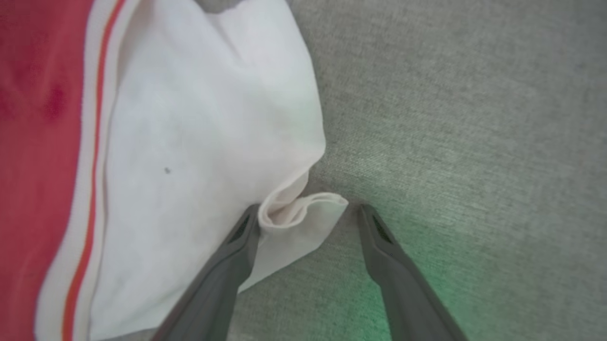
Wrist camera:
Quick one: depth of the spot at pixel (553, 215)?
Answer:
0.092 m
Depth estimate for the spot at pixel (208, 20), please.
Answer:
0.094 m
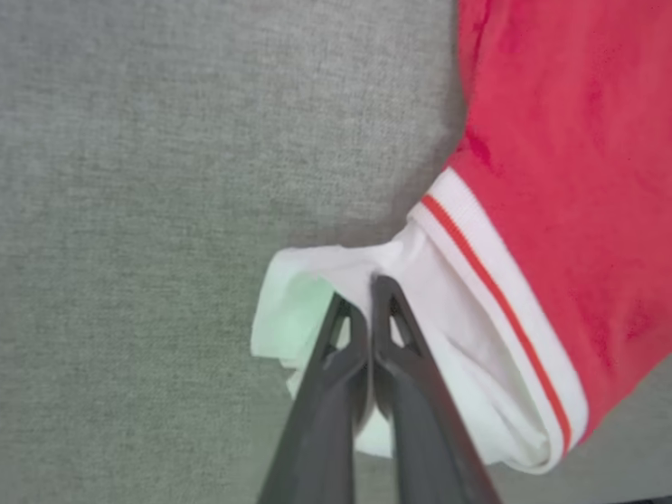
Quick one: depth of the spot at pixel (6, 116)?
Answer:
0.119 m
Depth estimate for the spot at pixel (470, 100), please.
Answer:
0.129 m
